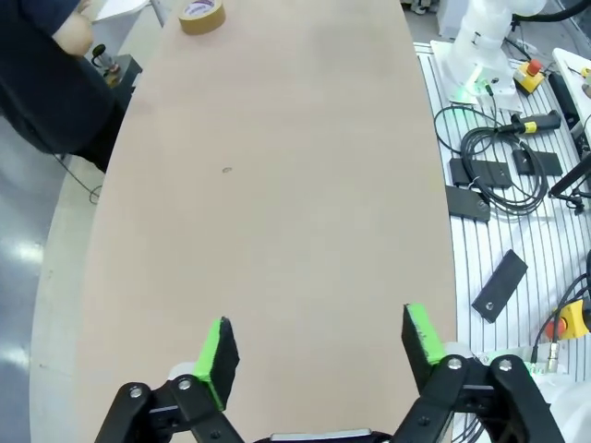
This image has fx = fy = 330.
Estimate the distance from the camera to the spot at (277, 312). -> 45.5 centimeters
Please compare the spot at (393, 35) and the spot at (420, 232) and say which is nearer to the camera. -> the spot at (420, 232)
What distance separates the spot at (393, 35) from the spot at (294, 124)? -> 33.7 centimeters
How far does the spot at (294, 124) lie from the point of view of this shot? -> 55.9 centimeters
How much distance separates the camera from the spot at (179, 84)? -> 61.6 centimeters
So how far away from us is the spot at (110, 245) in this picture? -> 50.5 centimeters
